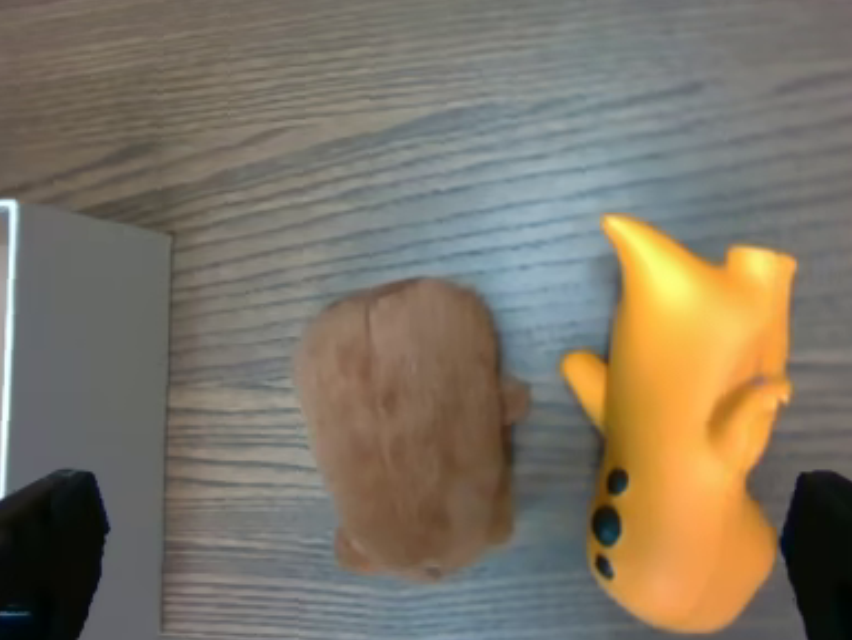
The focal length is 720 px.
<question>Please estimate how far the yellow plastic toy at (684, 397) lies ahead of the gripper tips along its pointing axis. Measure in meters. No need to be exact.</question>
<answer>0.13 m</answer>
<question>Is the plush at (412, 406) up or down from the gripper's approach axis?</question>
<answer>down</answer>
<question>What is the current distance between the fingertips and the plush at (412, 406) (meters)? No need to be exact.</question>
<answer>0.14 m</answer>
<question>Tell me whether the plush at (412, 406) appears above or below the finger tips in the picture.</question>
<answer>above</answer>
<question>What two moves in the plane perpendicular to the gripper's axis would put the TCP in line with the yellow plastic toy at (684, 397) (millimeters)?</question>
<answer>84 mm to the right and 75 mm down</answer>
